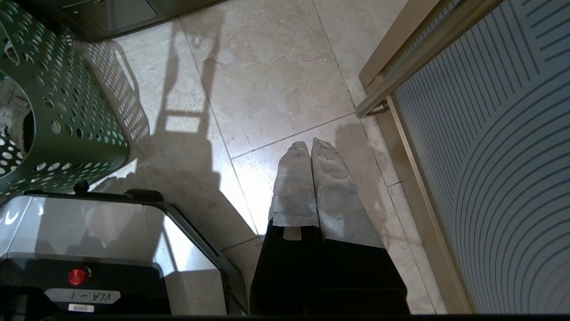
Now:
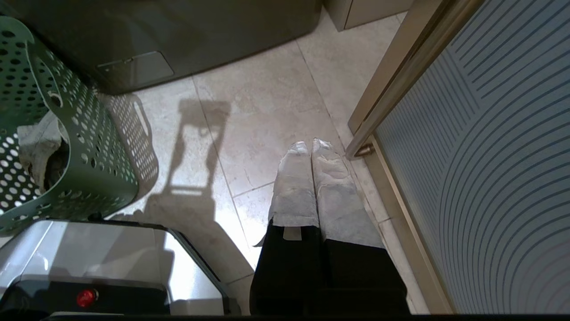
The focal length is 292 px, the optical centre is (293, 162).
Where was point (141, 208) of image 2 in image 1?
[134, 171]
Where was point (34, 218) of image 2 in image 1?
[9, 194]
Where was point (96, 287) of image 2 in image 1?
[88, 265]
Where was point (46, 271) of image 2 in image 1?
[32, 249]
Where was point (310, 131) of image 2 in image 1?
[316, 84]
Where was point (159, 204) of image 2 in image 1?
[153, 167]
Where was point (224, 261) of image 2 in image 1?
[224, 225]
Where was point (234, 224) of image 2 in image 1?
[233, 187]
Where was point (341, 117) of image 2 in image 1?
[352, 68]
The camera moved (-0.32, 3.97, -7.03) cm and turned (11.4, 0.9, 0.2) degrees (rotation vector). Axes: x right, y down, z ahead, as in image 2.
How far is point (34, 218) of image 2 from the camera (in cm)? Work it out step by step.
In image 1: (9, 194)
Lens distortion: too large to triangulate
Estimated depth ≈ 48.3 cm
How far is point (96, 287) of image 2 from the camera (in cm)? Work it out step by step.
In image 1: (88, 265)
Lens distortion: too large to triangulate
Estimated depth ≈ 47.1 cm
